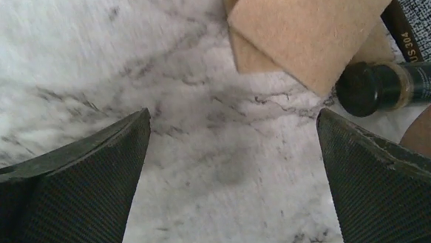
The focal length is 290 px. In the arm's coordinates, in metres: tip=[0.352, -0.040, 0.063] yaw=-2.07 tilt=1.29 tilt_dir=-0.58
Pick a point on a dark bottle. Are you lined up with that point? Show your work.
Dark bottle: at (392, 87)
Going straight down, the gripper lands at: (208, 139)
Error right in the image: about 0.131 m
Error up in the image: about 0.040 m
Image right, in the arm's axes = (cos(yaw), sin(yaw)) = (cos(-2.07), sin(-2.07)) = (-0.479, -0.878)
Image up, in the arm's axes = (-sin(yaw), cos(yaw)) = (0.878, -0.479)
Move = error right * image right + error up * image up = 0.131 * (-0.479, -0.878) + 0.040 * (0.878, -0.479) = (-0.028, -0.134) m
Target = tip + move = (0.352, -0.040) + (-0.028, -0.134) = (0.324, -0.174) m
Length of the move = sqrt((-0.028)^2 + (-0.134)^2) = 0.137 m
Lined up (within 0.02 m)? 0.137 >= 0.02, so no
